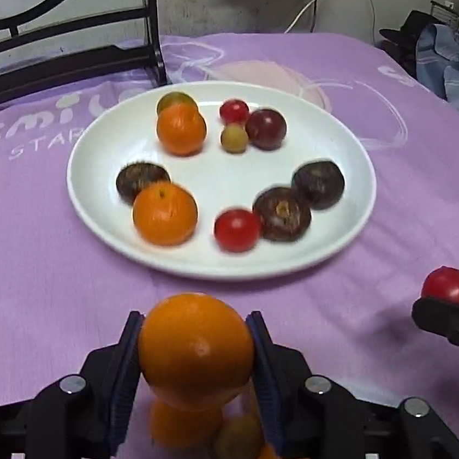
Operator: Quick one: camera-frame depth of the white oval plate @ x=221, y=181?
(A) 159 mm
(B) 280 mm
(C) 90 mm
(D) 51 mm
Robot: (B)
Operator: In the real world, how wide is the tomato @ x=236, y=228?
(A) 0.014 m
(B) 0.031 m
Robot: (B)
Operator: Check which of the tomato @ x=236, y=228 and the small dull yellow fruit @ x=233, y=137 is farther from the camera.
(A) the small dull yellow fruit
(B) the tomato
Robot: (A)
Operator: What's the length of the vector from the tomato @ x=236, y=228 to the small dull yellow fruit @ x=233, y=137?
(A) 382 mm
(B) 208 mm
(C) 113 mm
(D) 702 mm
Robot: (C)
